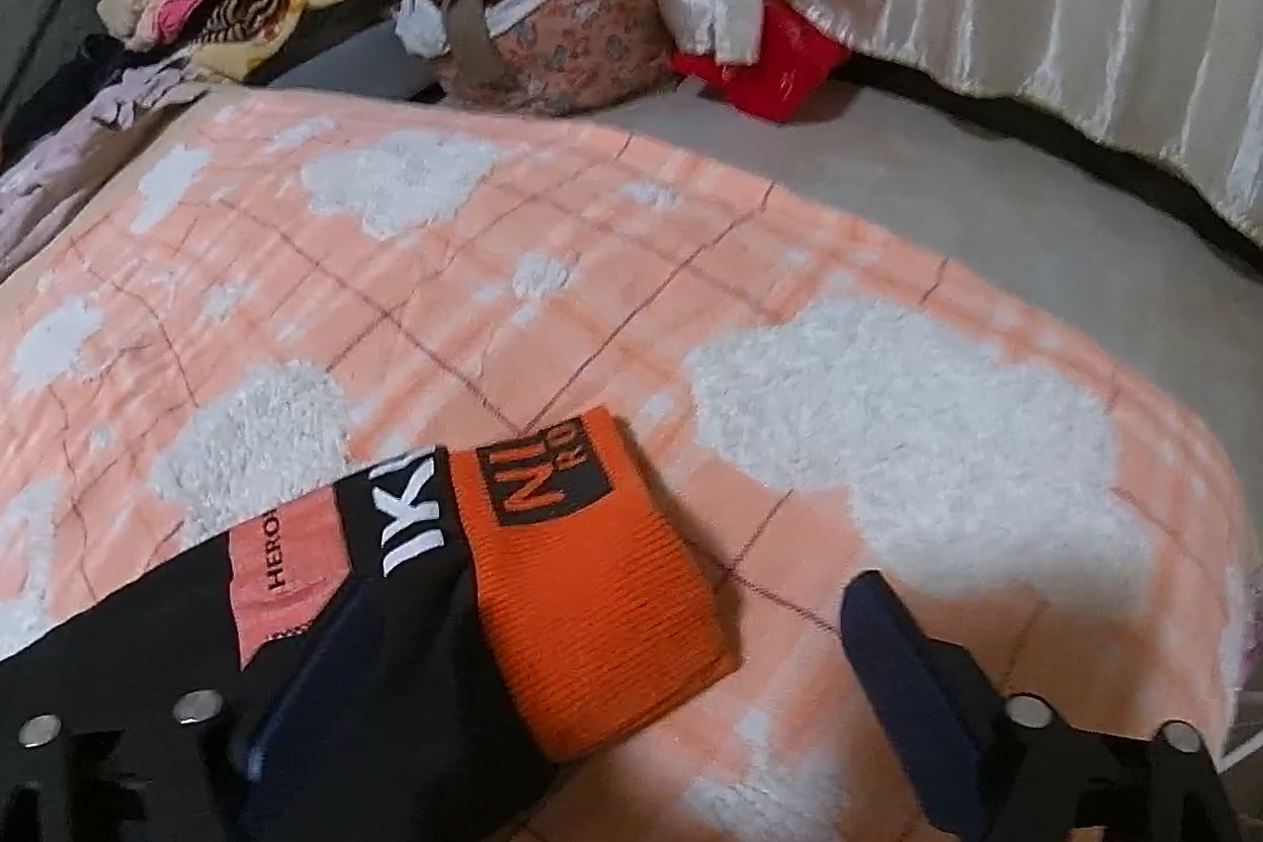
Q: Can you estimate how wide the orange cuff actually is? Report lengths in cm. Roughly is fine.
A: 5
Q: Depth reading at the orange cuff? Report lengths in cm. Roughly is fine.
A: 14
